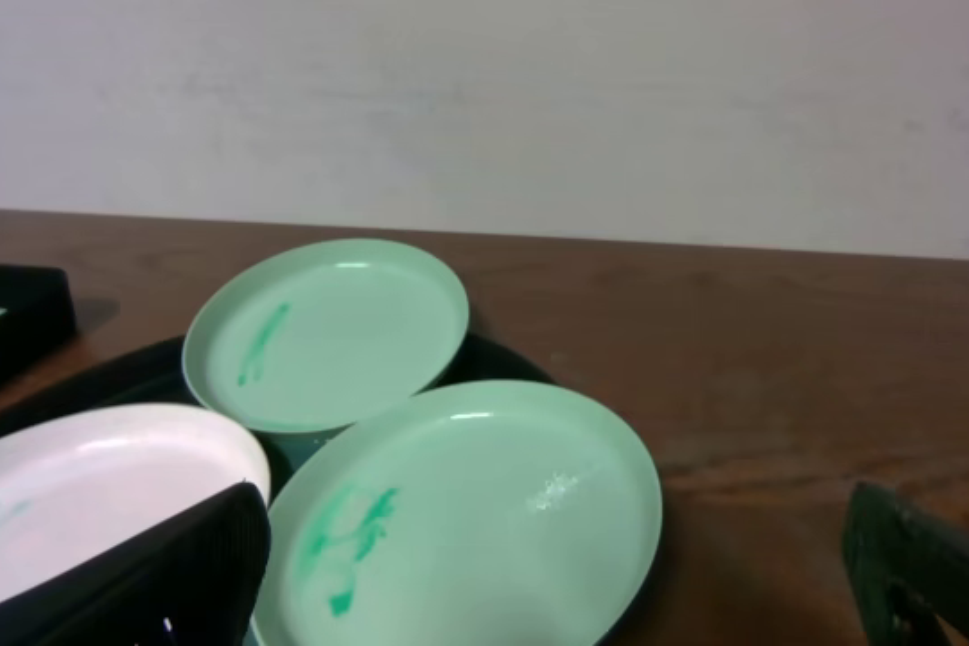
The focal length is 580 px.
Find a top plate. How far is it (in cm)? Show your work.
Location: (329, 332)
Endpoints: (189, 386), (459, 285)
Size in pixels = √((459 - 189)² + (386 - 285)²) = 288 px
Physical size ≈ 18.3 cm
Depth = focal length · physical size / size in pixels = 580 · 18.3 / 288 = 36.9 cm
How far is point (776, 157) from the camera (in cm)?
55.9
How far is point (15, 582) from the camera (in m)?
0.263
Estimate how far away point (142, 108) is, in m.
0.592
